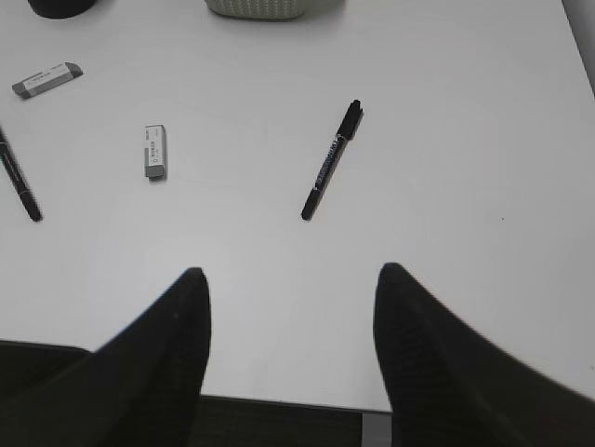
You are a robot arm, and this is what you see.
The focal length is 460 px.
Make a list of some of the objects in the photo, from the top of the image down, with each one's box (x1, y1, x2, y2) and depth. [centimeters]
1. black marker pen: [301, 100, 363, 221]; 41.4 cm
2. small grey box: [144, 125, 166, 179]; 40.2 cm
3. black marker pen: [0, 130, 42, 222]; 39.4 cm

